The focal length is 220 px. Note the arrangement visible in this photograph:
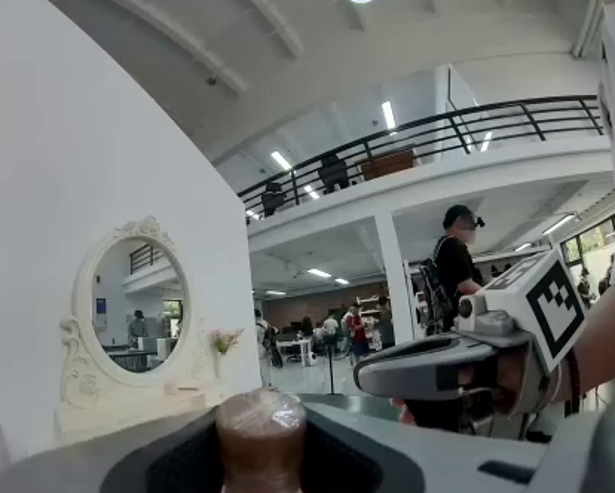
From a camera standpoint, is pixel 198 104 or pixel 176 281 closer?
pixel 176 281

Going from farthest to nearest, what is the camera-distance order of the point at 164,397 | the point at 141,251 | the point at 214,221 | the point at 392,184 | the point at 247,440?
the point at 392,184 > the point at 214,221 > the point at 141,251 > the point at 164,397 > the point at 247,440

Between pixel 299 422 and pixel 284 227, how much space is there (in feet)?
12.724

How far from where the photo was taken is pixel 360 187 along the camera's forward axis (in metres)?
3.528

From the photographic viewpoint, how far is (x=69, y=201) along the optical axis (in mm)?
552

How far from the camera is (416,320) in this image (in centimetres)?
275.3

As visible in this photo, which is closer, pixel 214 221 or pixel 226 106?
pixel 214 221

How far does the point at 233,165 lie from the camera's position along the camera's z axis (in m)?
4.731

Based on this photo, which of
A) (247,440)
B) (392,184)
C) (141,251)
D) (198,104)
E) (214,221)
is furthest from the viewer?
(198,104)

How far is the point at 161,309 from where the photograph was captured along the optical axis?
851 mm

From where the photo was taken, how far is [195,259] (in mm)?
1089

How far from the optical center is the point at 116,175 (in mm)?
774

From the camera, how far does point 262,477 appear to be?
0.212ft

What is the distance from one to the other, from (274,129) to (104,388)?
4638 mm

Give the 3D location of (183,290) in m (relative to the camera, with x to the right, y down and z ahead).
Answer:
(-0.604, 0.201, 0.971)

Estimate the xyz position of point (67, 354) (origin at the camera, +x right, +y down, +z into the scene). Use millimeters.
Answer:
(-752, 310, 396)

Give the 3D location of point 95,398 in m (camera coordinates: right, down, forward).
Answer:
(-0.692, 0.487, 0.416)

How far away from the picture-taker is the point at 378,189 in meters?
3.410

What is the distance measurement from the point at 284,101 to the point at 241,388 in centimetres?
463.8

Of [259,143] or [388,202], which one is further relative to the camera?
[259,143]

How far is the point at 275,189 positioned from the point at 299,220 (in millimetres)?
831

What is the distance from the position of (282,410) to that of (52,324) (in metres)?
0.848

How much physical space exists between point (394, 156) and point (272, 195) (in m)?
2.120
